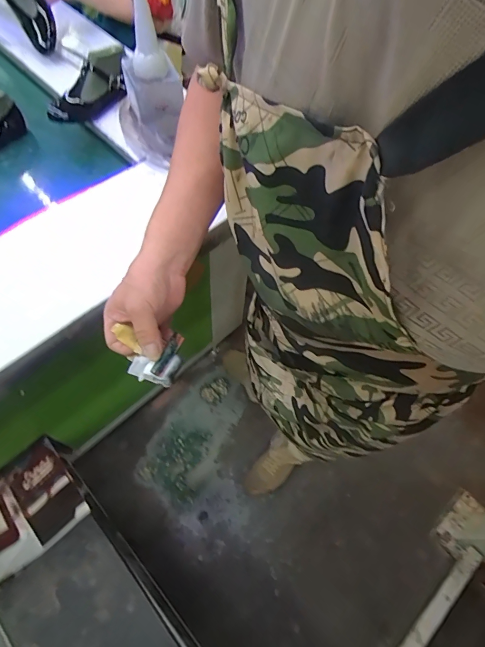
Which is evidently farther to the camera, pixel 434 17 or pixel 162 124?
pixel 162 124

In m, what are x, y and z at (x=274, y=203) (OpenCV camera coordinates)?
(0.024, -0.090, 0.278)

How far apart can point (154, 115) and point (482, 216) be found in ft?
2.62

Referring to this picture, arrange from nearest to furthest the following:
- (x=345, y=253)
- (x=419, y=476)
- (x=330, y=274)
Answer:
(x=345, y=253), (x=330, y=274), (x=419, y=476)

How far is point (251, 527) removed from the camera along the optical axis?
1230 mm

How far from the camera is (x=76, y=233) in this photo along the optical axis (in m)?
0.84

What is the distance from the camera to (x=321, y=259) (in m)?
0.28

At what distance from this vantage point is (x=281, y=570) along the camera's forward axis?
1185 millimetres

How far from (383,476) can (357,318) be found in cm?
125.0

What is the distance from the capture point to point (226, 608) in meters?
1.11

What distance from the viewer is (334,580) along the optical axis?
119.6 centimetres

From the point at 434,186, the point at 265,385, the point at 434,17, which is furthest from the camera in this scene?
the point at 265,385

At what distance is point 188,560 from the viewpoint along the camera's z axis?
1173mm

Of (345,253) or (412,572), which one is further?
(412,572)

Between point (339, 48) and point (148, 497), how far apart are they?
1374 millimetres

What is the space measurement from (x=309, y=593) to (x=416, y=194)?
1351mm

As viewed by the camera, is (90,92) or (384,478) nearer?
(90,92)

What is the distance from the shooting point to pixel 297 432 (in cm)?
81.2

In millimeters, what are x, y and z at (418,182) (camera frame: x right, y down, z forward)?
(88, -70, 184)

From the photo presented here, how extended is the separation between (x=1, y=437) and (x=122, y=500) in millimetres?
566

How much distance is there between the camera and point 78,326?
63.7 cm

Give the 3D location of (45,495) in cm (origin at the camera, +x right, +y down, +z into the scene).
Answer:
(-51.6, 45.1, 96.8)

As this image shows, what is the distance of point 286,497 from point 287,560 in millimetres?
186
